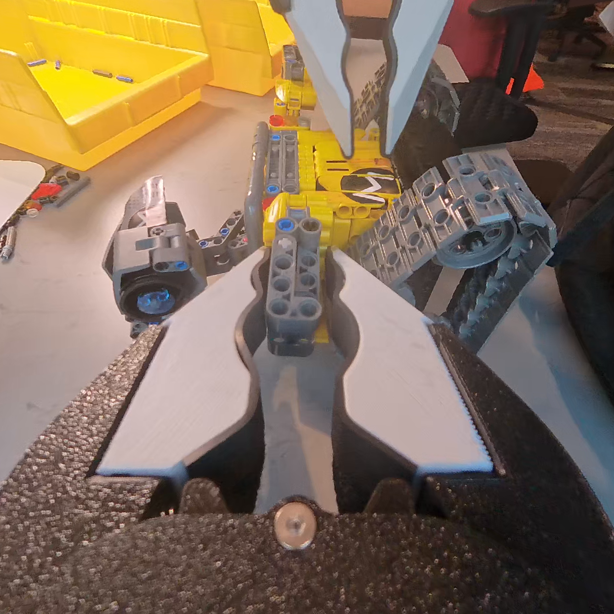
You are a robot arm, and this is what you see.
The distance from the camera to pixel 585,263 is 24 cm.
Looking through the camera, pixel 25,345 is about 23 cm away.
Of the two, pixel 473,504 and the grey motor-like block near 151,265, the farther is the grey motor-like block near 151,265.
